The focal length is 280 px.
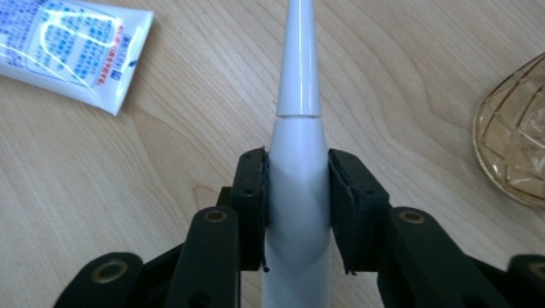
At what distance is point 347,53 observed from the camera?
15.2cm

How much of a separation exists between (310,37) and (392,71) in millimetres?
78

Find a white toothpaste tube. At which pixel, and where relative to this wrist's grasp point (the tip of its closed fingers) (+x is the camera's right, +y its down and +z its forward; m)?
(70, 44), offset (-0.112, -0.063, 0.029)

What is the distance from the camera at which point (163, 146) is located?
0.484 ft

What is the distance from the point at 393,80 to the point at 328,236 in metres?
0.098

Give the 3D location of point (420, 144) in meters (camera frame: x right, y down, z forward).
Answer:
(0.075, -0.005, 0.140)

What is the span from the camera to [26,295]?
5.39 inches

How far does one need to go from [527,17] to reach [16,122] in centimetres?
28.5

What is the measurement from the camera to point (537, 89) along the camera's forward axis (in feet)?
0.336

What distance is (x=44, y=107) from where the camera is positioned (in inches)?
6.11

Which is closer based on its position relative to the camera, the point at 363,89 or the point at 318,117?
the point at 318,117

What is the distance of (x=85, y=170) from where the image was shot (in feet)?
0.483

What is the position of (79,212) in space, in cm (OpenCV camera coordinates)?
(-10.0, 3.0, 14.3)

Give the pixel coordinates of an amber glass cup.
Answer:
[514,140]

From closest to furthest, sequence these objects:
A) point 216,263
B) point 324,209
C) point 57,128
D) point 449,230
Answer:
point 216,263 < point 324,209 < point 449,230 < point 57,128

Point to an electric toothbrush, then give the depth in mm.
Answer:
(296, 148), 88 mm

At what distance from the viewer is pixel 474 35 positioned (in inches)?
5.87

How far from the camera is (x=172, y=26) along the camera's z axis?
16.1 centimetres

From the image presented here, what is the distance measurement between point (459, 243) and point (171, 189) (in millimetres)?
143

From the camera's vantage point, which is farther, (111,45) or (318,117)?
(111,45)
